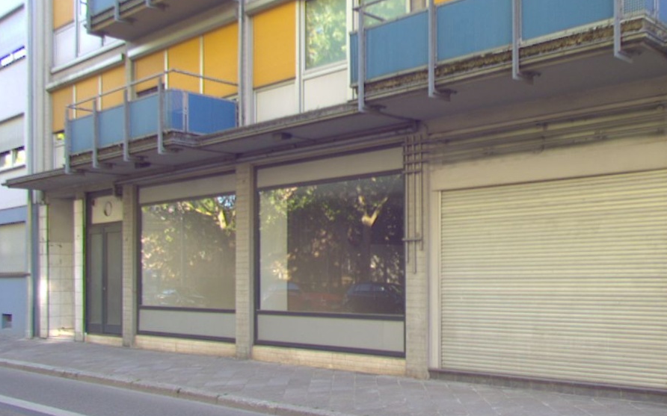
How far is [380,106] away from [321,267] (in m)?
10.7

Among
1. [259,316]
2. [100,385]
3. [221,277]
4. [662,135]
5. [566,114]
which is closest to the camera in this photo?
[662,135]

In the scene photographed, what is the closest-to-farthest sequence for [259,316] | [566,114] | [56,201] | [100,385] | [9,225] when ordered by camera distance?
[566,114], [100,385], [259,316], [56,201], [9,225]

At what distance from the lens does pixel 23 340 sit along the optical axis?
62.6ft

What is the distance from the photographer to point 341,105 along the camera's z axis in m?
10.5

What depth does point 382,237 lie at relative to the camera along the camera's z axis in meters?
21.6

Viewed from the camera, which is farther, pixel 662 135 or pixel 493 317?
pixel 493 317

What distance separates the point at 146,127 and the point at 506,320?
7.09m

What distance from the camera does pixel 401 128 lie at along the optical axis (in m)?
10.8

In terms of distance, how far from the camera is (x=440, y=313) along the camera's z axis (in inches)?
401

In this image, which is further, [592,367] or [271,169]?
[271,169]

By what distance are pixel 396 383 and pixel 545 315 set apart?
2.31m

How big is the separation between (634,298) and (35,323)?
1572 cm

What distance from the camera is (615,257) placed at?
27.7 ft

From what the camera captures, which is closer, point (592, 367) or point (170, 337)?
point (592, 367)

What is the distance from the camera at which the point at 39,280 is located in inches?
754

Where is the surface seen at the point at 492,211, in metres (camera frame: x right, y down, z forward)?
(2.10, 0.05, 9.70)

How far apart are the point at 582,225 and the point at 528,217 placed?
768 millimetres

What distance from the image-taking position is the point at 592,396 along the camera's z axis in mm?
8458

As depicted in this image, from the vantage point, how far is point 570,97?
29.1 ft

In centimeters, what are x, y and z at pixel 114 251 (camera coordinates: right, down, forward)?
(-479, 95, 1686)

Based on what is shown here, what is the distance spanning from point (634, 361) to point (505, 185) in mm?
2717

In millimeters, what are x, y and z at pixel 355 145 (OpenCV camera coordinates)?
(357, -917, 11488)
